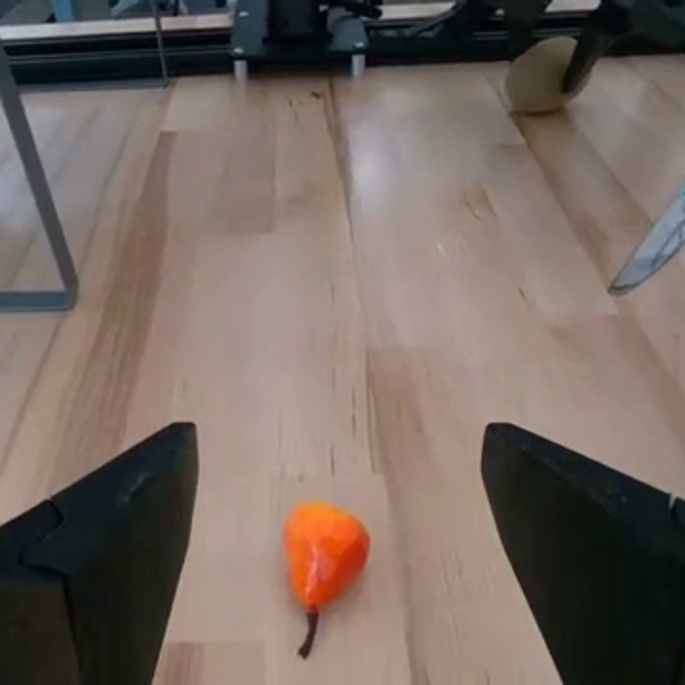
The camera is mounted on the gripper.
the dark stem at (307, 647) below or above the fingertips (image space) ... below
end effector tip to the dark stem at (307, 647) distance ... 0.125 m
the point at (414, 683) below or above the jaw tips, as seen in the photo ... below
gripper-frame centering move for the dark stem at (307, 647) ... left by 0.004 m, down by 0.108 m
